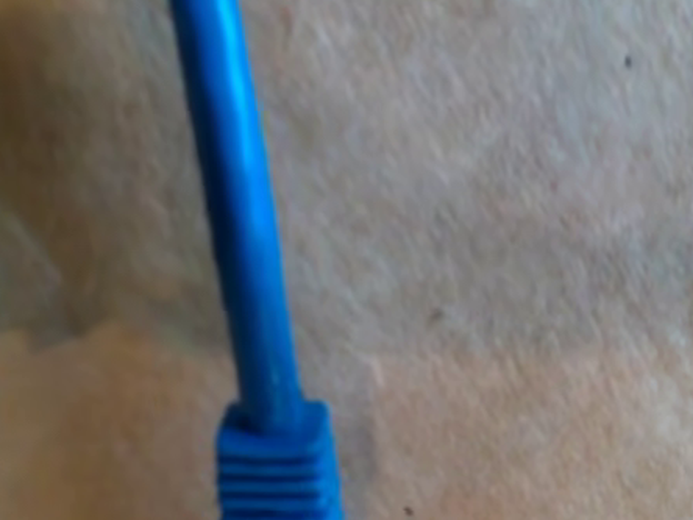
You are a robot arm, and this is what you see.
how far away is the point at (94, 356) from the camera in this shot
[A] 5.1 centimeters
[B] 10.4 centimeters
[C] 2.5 centimeters
[D] 21.1 centimeters
[B] 10.4 centimeters
In three-dimensional space, how far apart are the point at (21, 102) and the point at (94, 356)?
2.8 centimeters
So how far away from us is the point at (223, 250) in this picture?
[A] 9.4 centimeters
[B] 19.1 centimeters
[A] 9.4 centimeters
Taking depth into account, what's the distance between the point at (186, 183) and the point at (223, 250)?
[A] 2.2 centimeters
[B] 1.0 centimeters
[B] 1.0 centimeters
Checking: how far is the point at (283, 338) from my camera right now?
[A] 13.8 centimeters
[B] 9.7 centimeters
[C] 28.0 centimeters
[D] 19.7 centimeters
[B] 9.7 centimeters
camera to the point at (186, 183) distance pls
[A] 10.0 centimeters
[B] 5.6 centimeters
[C] 17.7 centimeters
[A] 10.0 centimeters
Give the depth of the point at (21, 102) relative to the camera.
[A] 4.8 centimeters
[B] 9.7 centimeters
[C] 19.7 centimeters
[B] 9.7 centimeters
Guess how far the point at (17, 108) is from the lens.
[A] 4.7 centimeters
[B] 20.0 centimeters
[C] 9.7 centimeters
[C] 9.7 centimeters
